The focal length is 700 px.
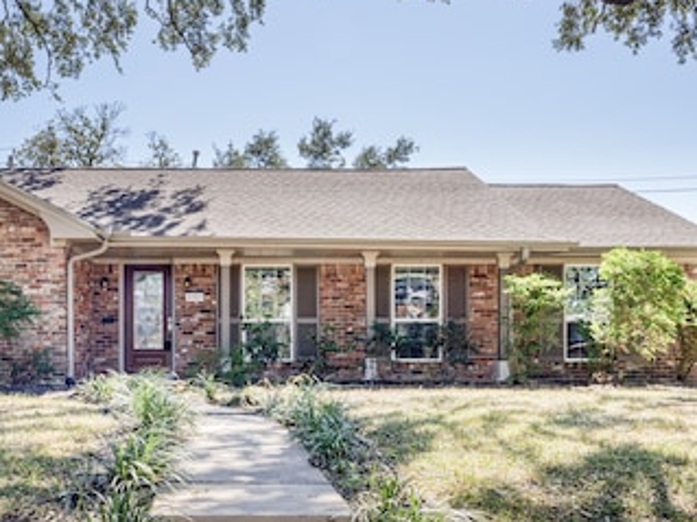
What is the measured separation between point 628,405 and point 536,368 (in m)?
4.26

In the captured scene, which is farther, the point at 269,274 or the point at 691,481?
the point at 269,274

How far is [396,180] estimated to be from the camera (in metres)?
15.6

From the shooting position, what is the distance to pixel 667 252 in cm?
1405

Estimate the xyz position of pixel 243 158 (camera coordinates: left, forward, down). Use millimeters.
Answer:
(5009, 32802, -4763)

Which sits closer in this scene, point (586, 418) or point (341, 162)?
point (586, 418)

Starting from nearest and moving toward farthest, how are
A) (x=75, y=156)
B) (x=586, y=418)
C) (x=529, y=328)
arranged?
1. (x=586, y=418)
2. (x=529, y=328)
3. (x=75, y=156)

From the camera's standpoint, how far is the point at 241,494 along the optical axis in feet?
13.9

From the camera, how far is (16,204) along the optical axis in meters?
11.0

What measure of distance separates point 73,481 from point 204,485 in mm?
859

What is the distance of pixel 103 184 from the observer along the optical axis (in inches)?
564

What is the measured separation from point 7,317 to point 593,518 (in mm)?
8944

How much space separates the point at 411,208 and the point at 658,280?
4460 millimetres

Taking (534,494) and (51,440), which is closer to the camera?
(534,494)

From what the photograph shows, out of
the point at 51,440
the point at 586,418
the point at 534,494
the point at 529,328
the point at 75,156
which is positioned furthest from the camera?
the point at 75,156

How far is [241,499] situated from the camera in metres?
4.13

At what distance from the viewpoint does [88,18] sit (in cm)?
1269

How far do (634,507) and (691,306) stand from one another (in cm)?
977

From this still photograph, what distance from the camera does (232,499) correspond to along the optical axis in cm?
412

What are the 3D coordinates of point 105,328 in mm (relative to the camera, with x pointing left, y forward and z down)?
(4422, 12257, 1238)

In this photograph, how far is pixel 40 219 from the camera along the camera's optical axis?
11099 millimetres

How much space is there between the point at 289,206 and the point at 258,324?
2.68 metres

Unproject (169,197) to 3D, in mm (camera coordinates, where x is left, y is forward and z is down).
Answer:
(3604, 13751, -1252)
